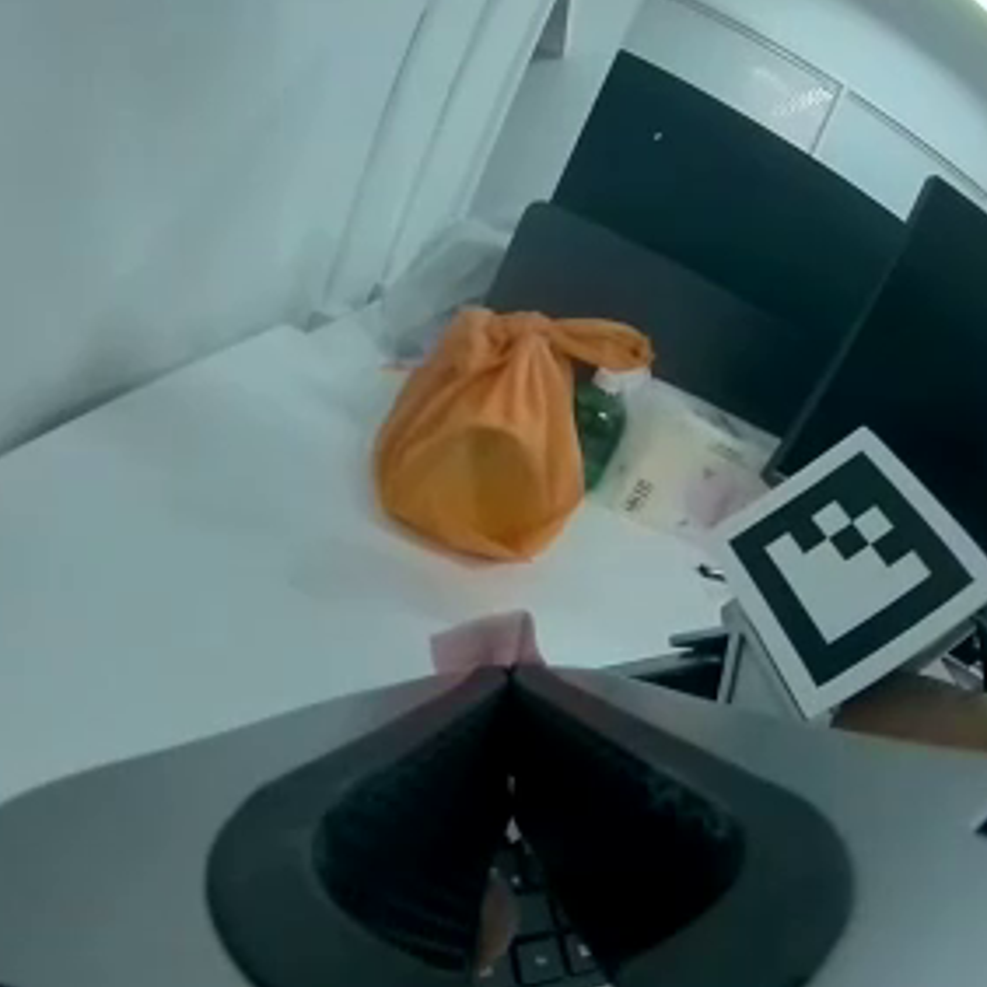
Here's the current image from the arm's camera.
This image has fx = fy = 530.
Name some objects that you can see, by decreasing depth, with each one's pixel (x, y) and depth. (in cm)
- black computer monitor: [659, 162]; 59.2 cm
- green bottle: [600, 400]; 53.4 cm
- orange plastic bag: [477, 449]; 34.1 cm

